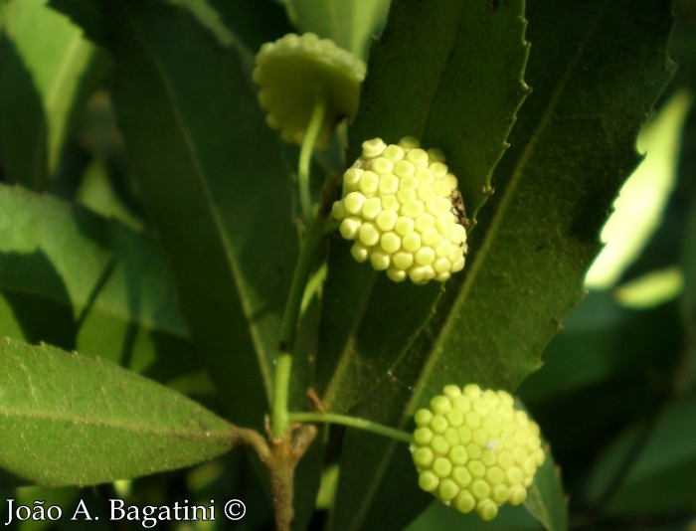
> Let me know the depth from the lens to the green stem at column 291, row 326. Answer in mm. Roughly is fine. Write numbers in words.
One hundred six millimetres
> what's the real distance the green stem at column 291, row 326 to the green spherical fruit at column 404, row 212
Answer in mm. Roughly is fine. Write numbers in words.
Fourteen millimetres
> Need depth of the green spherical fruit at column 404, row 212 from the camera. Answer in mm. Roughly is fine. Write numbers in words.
Ninety-eight millimetres
